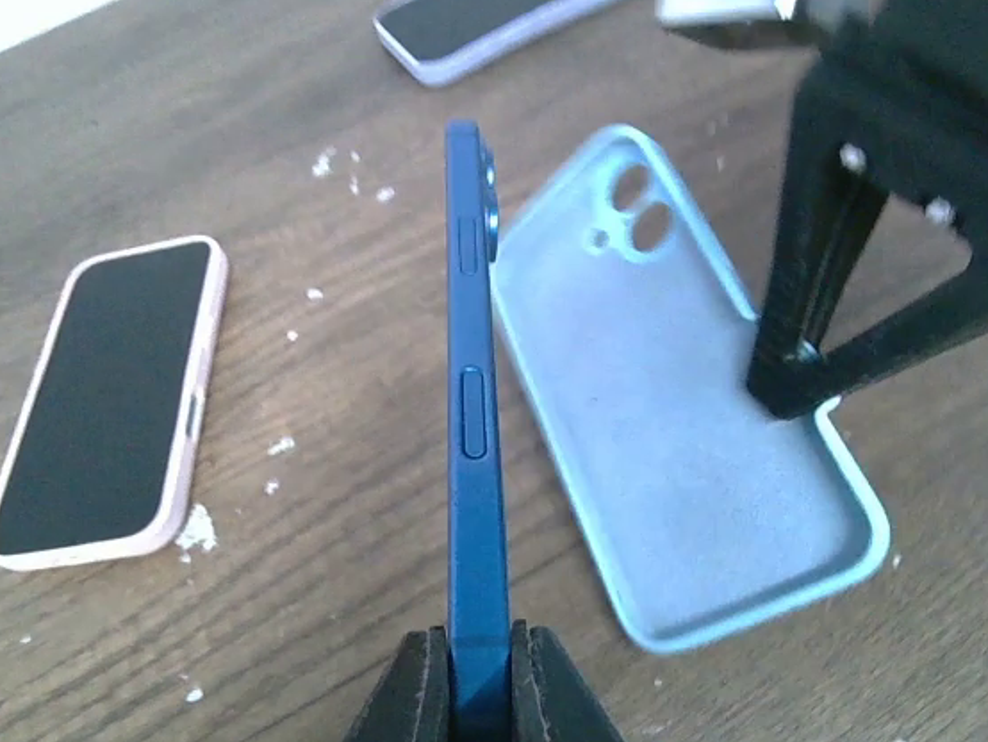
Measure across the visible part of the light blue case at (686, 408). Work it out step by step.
Physical span ≈ 14.9 cm
Edges: (580, 148), (771, 615)
Span in pixels = sqrt((771 - 580)^2 + (615 - 148)^2) = 505 px
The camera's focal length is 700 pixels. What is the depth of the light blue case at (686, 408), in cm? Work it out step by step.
Distance from the camera = focal length * physical span / span in pixels = 700 * 14.9 / 505 = 20.7 cm
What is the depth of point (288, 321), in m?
0.298
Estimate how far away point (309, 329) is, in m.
0.293
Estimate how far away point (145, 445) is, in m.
0.260
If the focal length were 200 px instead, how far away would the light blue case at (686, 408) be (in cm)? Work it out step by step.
Distance from the camera = focal length * physical span / span in pixels = 200 * 14.9 / 505 = 5.9 cm
